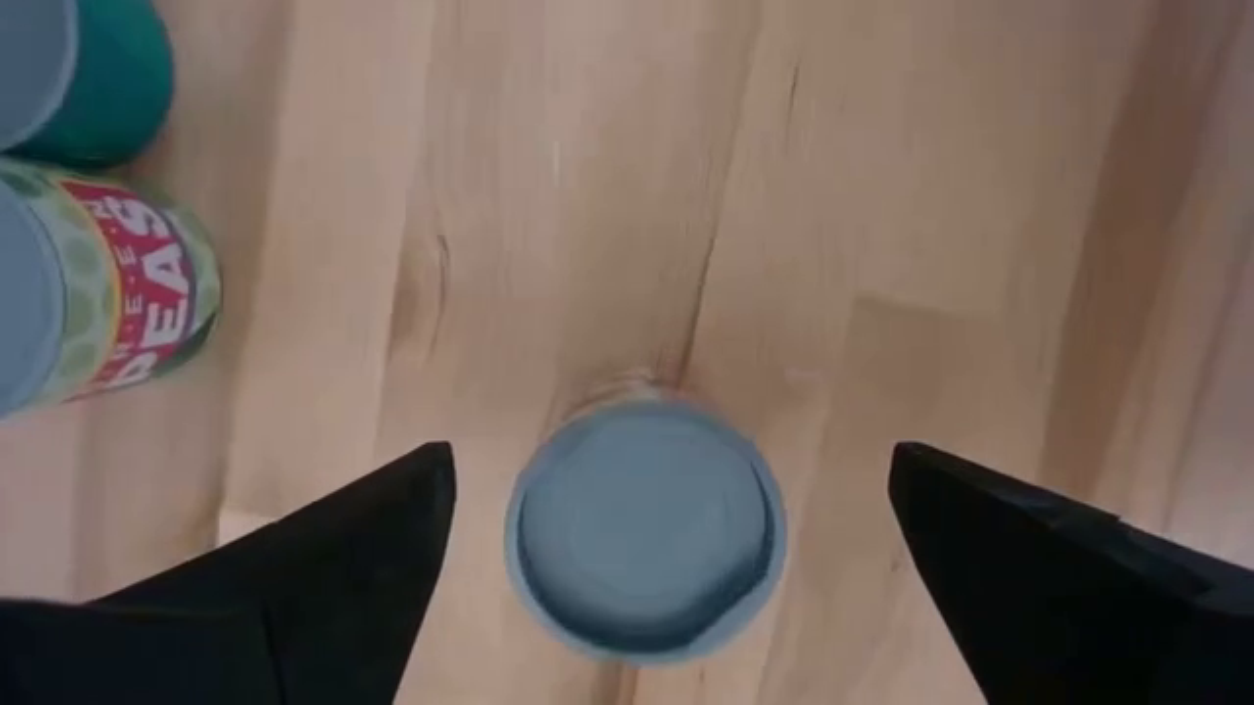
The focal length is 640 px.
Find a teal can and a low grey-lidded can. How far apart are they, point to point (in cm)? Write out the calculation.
Teal can: at (85, 47), depth ≈ 15.6 cm
Low grey-lidded can: at (647, 531), depth ≈ 14.5 cm
Offset in the image plane ≈ 18.1 cm
Depth offset = 15.6 - 14.5 = 1.1 cm
Straight-line distance = √(offset in the image plane² + depth offset²) = √(18.1² + 1.1²) = 18.1 cm
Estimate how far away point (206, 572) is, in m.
0.062
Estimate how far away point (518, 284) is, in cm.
19.2
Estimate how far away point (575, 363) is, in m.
0.195
